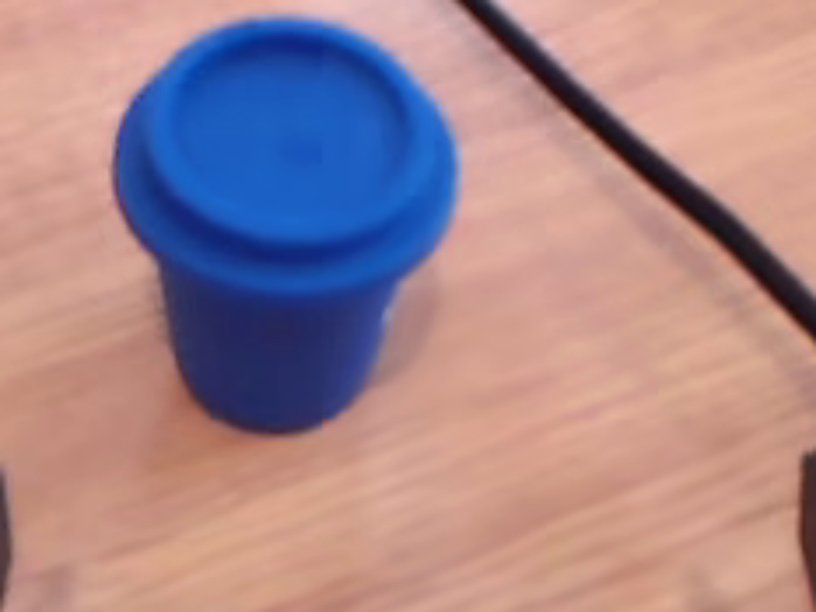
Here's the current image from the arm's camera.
I'm about to grab the blue coffee capsule near (285, 208). How wide is it? No need to be exact. 3 cm
